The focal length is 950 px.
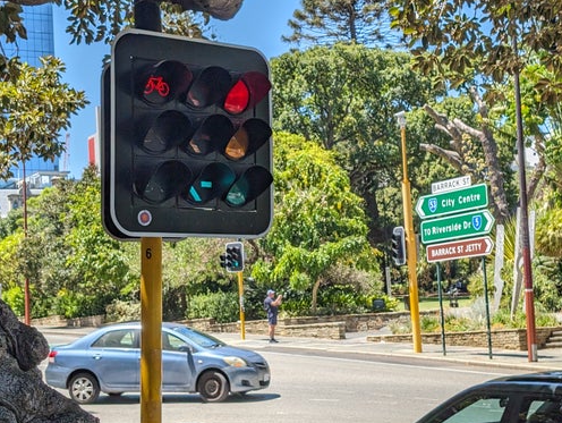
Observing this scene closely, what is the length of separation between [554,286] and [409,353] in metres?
12.9

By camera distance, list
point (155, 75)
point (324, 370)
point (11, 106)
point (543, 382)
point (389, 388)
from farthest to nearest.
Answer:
point (324, 370)
point (389, 388)
point (11, 106)
point (543, 382)
point (155, 75)

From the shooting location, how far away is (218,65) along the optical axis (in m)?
4.92

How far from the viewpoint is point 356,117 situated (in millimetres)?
56521

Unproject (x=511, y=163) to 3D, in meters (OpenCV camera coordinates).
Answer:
(13.82, -2.85, 56.38)

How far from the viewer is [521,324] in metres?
28.2

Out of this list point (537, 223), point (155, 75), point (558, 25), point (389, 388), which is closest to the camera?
point (155, 75)

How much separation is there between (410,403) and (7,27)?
10.4 metres

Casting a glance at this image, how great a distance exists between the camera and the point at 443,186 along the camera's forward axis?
977 inches

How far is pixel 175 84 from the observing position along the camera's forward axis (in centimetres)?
465

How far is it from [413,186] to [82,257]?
900 inches

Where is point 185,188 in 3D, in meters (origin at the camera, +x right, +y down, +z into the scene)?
(-0.46, -0.11, 4.60)

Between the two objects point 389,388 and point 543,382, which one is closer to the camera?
point 543,382

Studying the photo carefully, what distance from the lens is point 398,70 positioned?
184ft

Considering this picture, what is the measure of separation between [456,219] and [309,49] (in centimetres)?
3411

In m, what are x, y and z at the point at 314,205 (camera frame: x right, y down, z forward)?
(1.40, -0.24, 39.64)

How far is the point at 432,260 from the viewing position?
24659 mm

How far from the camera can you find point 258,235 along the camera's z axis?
5018 mm

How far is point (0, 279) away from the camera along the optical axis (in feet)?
191

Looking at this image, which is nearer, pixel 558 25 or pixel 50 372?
pixel 558 25

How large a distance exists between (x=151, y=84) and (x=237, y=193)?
2.32 feet

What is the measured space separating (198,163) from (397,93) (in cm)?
5314

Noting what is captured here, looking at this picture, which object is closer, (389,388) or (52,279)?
(389,388)
